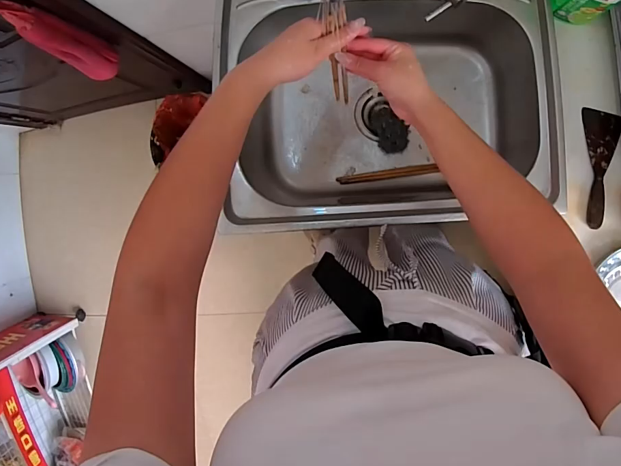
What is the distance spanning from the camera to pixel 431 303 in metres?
0.386

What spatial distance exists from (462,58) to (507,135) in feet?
0.567

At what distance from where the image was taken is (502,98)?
0.679m

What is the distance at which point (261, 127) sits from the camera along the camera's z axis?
2.445 ft

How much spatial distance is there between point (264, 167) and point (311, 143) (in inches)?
4.15

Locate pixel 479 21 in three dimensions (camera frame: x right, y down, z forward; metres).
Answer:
(0.286, -0.384, 0.638)

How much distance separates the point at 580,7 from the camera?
0.472 m

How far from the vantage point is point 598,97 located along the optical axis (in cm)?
55.9

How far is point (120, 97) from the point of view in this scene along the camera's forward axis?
1.292 meters

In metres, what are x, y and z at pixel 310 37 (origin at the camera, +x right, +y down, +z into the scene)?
(-0.008, -0.197, 0.395)

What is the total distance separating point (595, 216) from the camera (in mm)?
566

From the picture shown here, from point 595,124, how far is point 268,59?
54.9 centimetres

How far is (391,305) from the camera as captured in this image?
0.387 metres

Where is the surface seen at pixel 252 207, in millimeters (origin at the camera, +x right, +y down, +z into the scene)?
(-86, -36, 611)

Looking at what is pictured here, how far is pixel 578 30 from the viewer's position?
1.788ft

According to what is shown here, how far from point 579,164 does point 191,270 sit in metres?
0.605
